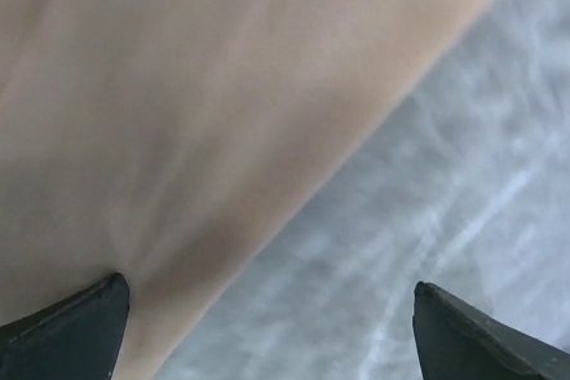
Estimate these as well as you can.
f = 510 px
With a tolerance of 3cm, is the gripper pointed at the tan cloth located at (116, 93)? No.
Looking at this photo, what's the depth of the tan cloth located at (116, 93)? About 11.6cm.
